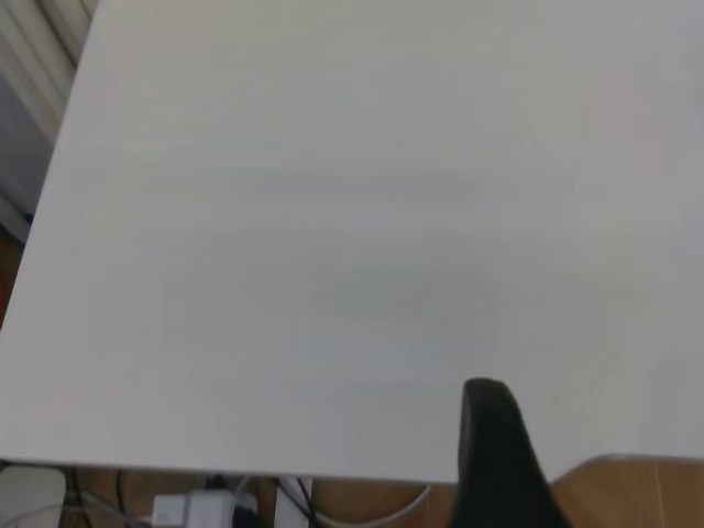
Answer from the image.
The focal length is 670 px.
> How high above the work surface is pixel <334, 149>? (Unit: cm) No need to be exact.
approximately 0 cm
